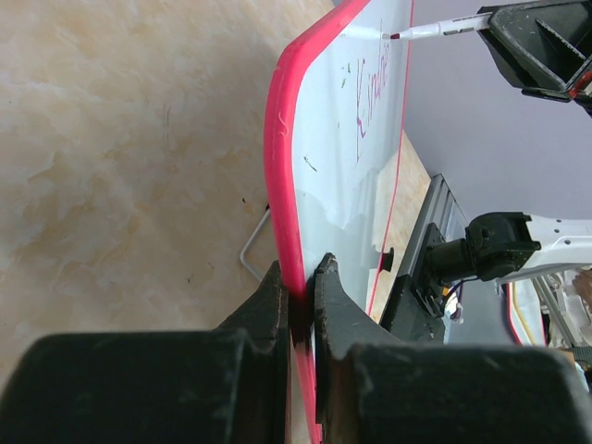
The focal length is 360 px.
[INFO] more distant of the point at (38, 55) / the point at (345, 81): The point at (38, 55)
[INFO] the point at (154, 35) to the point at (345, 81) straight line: 24.8 centimetres
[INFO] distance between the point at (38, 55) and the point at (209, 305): 20.2 centimetres
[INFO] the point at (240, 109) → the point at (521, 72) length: 25.3 centimetres
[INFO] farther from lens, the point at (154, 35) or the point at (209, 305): The point at (154, 35)
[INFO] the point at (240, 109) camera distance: 36.7 centimetres
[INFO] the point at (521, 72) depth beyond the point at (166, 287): 4.2 centimetres
